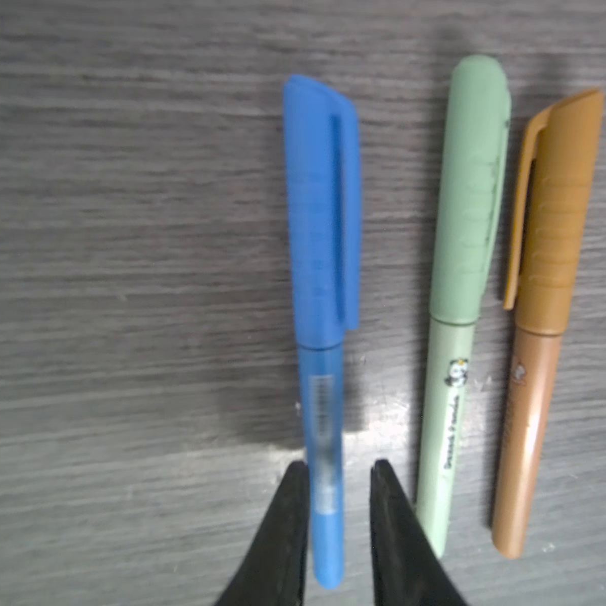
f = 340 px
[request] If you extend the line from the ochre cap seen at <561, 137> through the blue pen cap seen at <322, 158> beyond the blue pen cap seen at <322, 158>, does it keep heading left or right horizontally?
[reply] left
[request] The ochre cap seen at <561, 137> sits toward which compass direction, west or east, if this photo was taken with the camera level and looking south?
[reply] west
